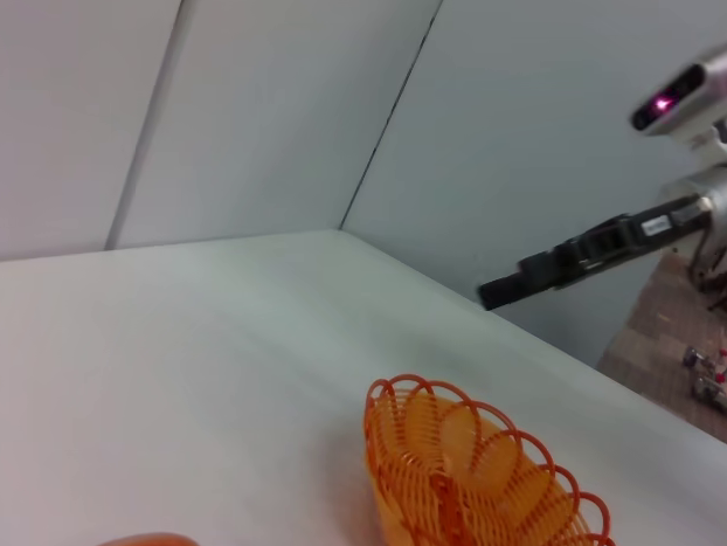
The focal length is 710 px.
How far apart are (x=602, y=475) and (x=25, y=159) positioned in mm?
462

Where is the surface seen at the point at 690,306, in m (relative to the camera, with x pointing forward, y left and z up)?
(5.358, -2.416, -0.252)

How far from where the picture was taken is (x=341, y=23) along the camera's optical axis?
663mm

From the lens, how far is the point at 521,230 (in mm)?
828

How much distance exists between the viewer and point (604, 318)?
81.9cm

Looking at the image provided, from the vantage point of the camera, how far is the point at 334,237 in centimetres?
86.5

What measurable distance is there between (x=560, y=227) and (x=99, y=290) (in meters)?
0.522

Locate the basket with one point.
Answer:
(479, 485)

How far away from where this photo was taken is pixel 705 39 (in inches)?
28.43

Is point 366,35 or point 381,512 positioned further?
point 366,35

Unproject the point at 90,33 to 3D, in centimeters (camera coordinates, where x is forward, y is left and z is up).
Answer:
(43.3, 16.5, 14.5)

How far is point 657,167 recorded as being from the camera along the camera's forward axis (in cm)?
76.4

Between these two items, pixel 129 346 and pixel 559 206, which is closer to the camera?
pixel 129 346

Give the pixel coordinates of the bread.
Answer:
(145, 543)

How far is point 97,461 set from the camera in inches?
12.91

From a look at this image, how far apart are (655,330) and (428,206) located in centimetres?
394.6

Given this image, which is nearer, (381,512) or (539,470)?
(381,512)

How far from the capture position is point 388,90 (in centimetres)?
82.3

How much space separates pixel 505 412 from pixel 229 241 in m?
0.303
